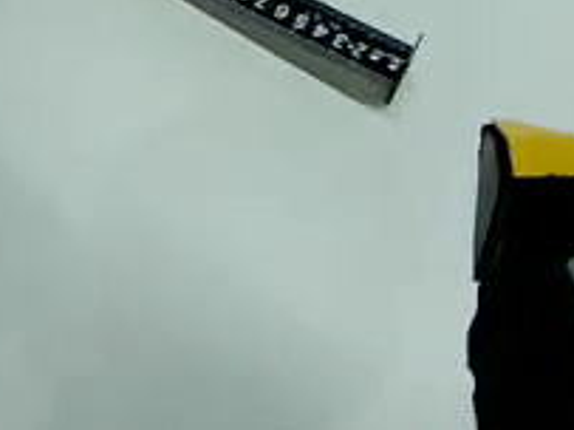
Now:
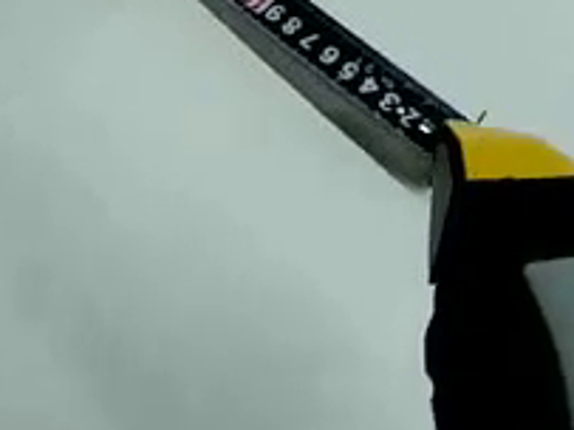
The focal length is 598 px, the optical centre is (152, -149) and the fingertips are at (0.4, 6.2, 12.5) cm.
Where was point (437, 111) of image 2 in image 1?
[381, 42]
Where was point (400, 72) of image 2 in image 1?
[343, 15]
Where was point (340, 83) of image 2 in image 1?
[296, 32]
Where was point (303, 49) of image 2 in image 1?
[259, 10]
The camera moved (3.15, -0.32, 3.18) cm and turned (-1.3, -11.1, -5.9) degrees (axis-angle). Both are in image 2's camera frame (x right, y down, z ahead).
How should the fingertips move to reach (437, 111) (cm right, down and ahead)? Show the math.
In image 1: (381, 42)
Lens distortion: too large to triangulate
Depth ≈ 17.9 cm
Right of the camera ≈ 10.1 cm
Down from the camera ≈ 9.1 cm
From the fingertips = (right, down, depth) − fingertips = (10.1, 9.1, 17.9) − (0.4, 6.2, 12.5) = (9.7, 2.9, 5.4) cm
Between the fingers? no
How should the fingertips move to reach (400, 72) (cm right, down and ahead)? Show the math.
In image 1: (343, 15)
Lens distortion: too large to triangulate
Depth ≈ 19.4 cm
Right of the camera ≈ 9.0 cm
Down from the camera ≈ 8.0 cm
From the fingertips = (right, down, depth) − fingertips = (9.0, 8.0, 19.4) − (0.4, 6.2, 12.5) = (8.6, 1.8, 6.9) cm
Between the fingers? no
